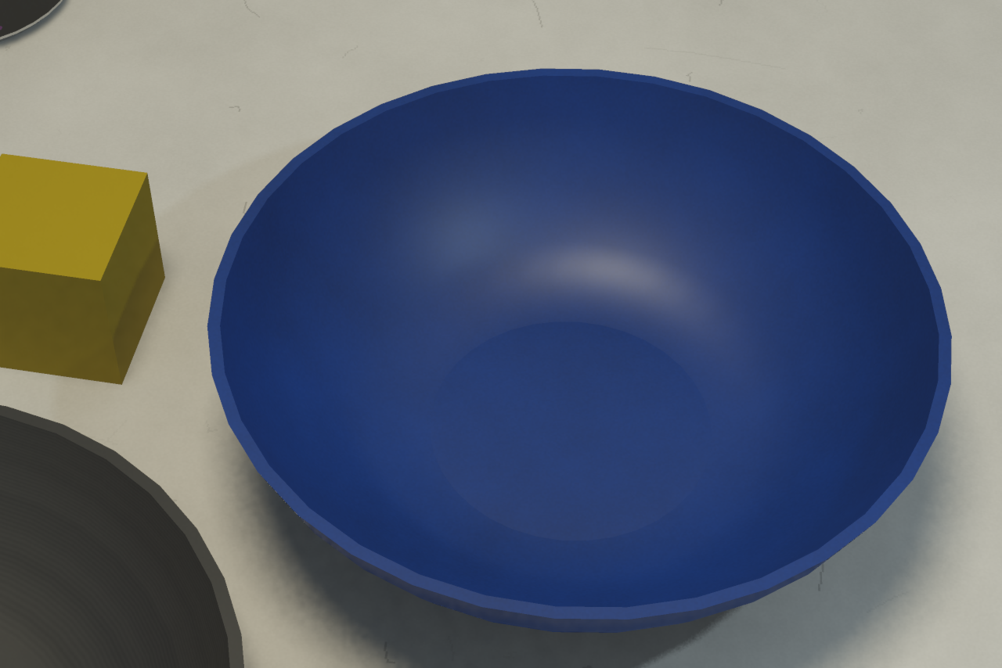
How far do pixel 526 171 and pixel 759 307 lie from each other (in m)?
0.074

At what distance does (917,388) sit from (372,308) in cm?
14.3

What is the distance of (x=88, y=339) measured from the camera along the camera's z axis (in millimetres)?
472

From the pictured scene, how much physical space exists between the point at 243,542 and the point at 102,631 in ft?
0.147

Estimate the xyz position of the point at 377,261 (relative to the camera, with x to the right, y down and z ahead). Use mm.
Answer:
(-33, -19, 489)

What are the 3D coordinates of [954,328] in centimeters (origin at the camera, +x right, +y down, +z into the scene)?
(12.4, -0.1, 50.3)

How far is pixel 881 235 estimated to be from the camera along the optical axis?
464 mm

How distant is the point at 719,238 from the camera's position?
497 mm

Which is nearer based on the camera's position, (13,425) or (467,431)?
(13,425)

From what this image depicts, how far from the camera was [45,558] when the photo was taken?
43.1 centimetres

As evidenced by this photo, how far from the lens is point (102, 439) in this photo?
0.471m

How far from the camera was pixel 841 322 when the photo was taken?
1.545 ft

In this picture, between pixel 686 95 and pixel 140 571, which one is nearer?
pixel 140 571

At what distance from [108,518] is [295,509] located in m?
0.054

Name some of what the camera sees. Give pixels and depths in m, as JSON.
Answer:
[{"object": "cube", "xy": [75, 267], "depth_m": 0.457}]

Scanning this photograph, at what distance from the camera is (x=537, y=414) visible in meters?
0.474

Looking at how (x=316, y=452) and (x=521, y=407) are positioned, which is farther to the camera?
(x=521, y=407)

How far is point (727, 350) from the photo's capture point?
0.488m
